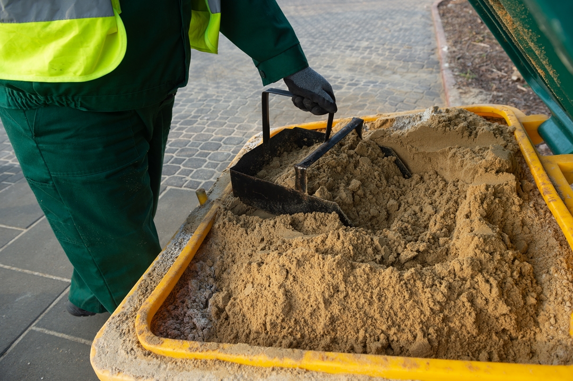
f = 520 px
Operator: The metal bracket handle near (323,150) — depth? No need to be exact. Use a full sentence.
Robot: The range from the camera to the metal bracket handle near (323,150) is 102 cm.
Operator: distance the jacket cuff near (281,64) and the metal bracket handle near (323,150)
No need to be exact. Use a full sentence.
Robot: The distance separating the jacket cuff near (281,64) and the metal bracket handle near (323,150) is roughly 24 cm.
